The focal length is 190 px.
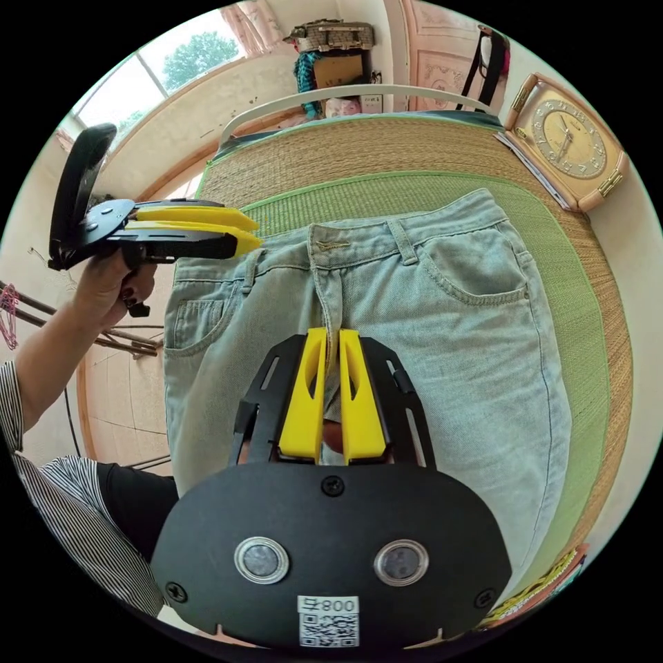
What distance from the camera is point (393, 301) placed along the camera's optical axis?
0.482 feet

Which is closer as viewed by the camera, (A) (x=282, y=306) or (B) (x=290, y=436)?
(B) (x=290, y=436)

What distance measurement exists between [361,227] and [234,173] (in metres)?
0.263

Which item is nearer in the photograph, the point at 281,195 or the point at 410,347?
the point at 410,347

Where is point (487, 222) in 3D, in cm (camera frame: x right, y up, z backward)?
(16.0, 11.5, -13.5)

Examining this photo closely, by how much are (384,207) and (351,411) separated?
0.202 m

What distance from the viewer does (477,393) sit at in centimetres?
12.7

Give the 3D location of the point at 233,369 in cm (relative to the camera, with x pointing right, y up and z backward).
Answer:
(-8.4, -3.0, -15.3)

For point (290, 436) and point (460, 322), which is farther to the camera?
point (460, 322)

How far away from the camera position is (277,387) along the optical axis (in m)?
0.079

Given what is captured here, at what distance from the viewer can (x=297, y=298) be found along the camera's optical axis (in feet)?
0.534

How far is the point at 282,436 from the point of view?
0.062 meters

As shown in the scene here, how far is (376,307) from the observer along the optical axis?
0.489ft

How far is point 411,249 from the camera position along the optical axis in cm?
15.1

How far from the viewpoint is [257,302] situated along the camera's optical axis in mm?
158

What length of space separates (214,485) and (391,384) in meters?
0.077

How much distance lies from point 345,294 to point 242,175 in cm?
28.0

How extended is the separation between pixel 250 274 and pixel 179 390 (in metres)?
0.146

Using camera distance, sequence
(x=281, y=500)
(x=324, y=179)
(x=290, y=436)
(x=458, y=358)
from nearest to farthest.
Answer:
(x=281, y=500), (x=290, y=436), (x=458, y=358), (x=324, y=179)

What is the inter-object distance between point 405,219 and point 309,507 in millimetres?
213

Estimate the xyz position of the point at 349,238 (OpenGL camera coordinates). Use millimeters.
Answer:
(17, 88, -163)

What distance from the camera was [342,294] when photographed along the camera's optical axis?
15.6cm

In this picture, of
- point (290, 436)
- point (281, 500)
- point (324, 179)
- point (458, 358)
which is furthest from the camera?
point (324, 179)
